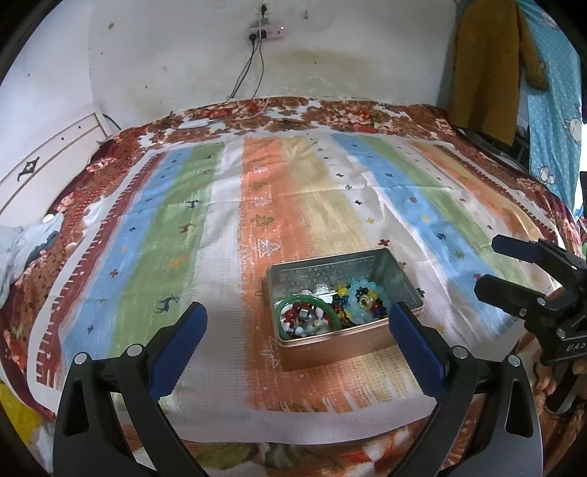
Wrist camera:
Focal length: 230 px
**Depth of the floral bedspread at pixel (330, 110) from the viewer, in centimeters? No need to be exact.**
93 centimeters.

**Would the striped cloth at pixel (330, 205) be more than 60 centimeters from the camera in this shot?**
No.

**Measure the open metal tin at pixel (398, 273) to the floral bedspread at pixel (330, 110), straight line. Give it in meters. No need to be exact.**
0.97 meters.

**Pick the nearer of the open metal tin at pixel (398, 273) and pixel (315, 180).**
The open metal tin at pixel (398, 273).

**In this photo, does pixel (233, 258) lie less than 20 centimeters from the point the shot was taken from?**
No.

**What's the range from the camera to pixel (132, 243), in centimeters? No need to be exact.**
34 centimeters.

